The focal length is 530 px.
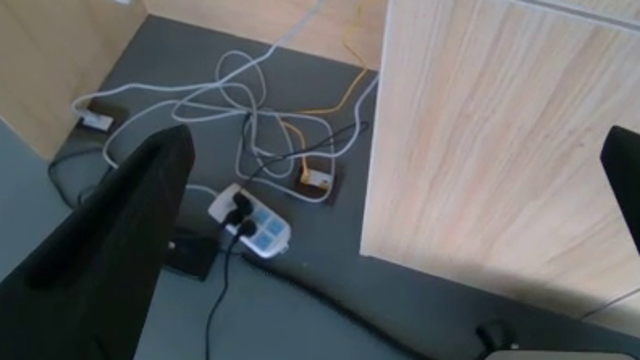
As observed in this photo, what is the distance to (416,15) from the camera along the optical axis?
17.30 inches

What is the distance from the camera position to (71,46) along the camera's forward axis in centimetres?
109.9

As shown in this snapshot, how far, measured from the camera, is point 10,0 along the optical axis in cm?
94.4

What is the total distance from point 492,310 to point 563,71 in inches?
25.94

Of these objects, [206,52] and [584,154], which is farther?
[206,52]

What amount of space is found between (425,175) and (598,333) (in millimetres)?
566

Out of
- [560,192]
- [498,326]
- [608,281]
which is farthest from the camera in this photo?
[498,326]

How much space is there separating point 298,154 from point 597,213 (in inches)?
24.97

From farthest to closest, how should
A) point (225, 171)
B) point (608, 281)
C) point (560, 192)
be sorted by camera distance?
point (225, 171)
point (608, 281)
point (560, 192)

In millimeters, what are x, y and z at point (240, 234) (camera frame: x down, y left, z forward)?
(101, 147, 1034)

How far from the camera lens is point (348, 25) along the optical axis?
1.104 m

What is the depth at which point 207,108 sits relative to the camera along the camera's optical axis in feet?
3.858

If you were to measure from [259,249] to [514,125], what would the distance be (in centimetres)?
63.3

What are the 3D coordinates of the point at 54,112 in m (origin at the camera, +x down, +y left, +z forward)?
(-0.137, 0.523, 1.109)

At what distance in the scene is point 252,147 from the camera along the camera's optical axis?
44.72 inches

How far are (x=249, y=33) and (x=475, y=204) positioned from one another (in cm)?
74.1

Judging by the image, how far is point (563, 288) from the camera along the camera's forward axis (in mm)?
861

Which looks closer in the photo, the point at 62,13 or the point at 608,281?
the point at 608,281

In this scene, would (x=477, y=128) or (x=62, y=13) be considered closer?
(x=477, y=128)

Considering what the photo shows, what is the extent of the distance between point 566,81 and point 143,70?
0.994 meters

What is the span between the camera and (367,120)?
115.9 centimetres

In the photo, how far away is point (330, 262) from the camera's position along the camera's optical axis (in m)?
1.046

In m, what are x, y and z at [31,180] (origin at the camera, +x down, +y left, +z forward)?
(-0.002, 0.576, 1.133)
